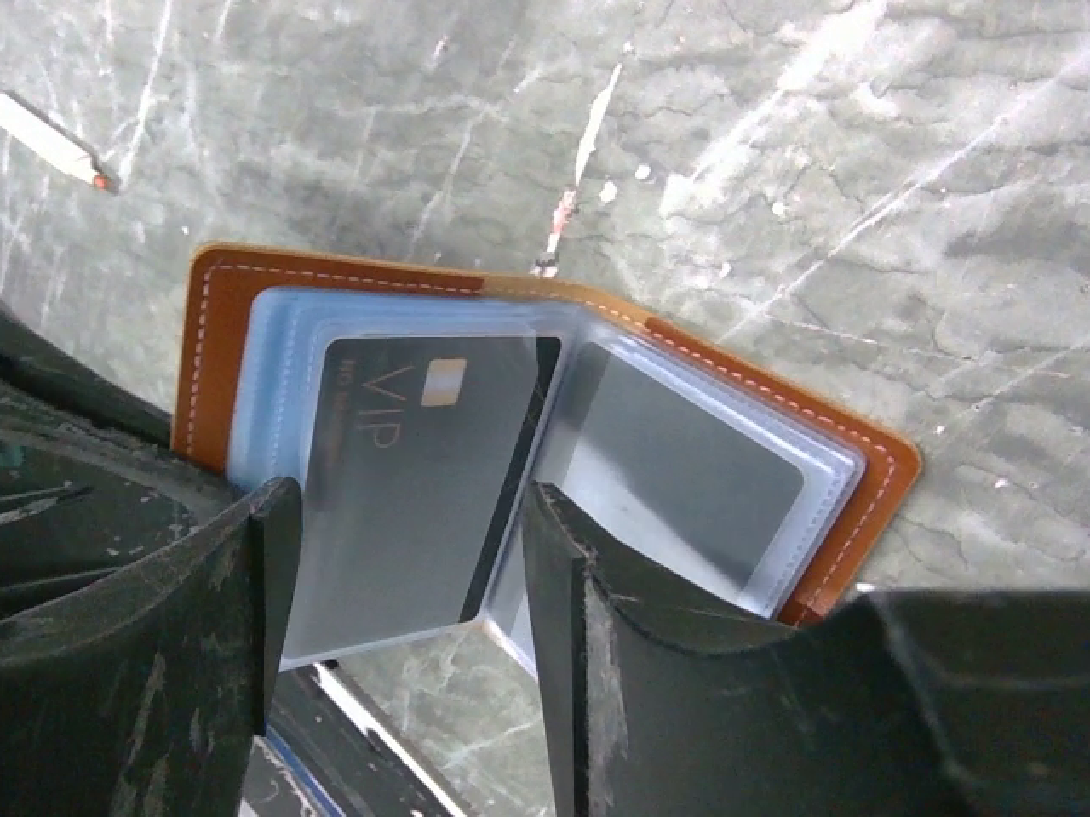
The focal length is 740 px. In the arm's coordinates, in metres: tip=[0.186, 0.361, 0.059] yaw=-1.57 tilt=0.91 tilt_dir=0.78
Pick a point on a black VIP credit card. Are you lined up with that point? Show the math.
Black VIP credit card: at (430, 400)
Spot straight below the gripper: (482, 468)
Offset right in the image ≈ -0.003 m
Offset up in the image ≈ 0.018 m
Image right, in the arm's axes = (cos(yaw), sin(yaw)) = (cos(-1.57), sin(-1.57)) = (0.001, -1.000)
Image up, in the arm's axes = (-sin(yaw), cos(yaw)) = (1.000, 0.001)
Move = offset right · image right + offset up · image up = -0.003 · (0.001, -1.000) + 0.018 · (1.000, 0.001) = (0.018, 0.003) m
Goal = tip + move = (0.186, 0.361) + (0.018, 0.003) = (0.204, 0.364) m
Distance to move = √(0.018² + 0.003²) = 0.018 m
Lined up (within 0.02 m)? 0.018 < 0.02, so yes
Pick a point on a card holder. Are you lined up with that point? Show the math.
Card holder: at (770, 485)
Spot straight below the gripper: (482, 468)
Offset right in the image ≈ 0.056 m
Offset up in the image ≈ 0.006 m, after correcting for the viewing angle (in raw pixels, the point is below the landing spot)
Image right, in the arm's axes = (cos(yaw), sin(yaw)) = (cos(-1.57), sin(-1.57)) = (0.001, -1.000)
Image up, in the arm's axes = (-sin(yaw), cos(yaw)) = (1.000, 0.001)
Move = offset right · image right + offset up · image up = 0.056 · (0.001, -1.000) + 0.006 · (1.000, 0.001) = (0.006, -0.056) m
Goal = tip + move = (0.186, 0.361) + (0.006, -0.056) = (0.192, 0.305) m
Distance to move = √(0.006² + (-0.056)²) = 0.056 m
Lined up (within 0.02 m)? 0.056 ≥ 0.02, so no
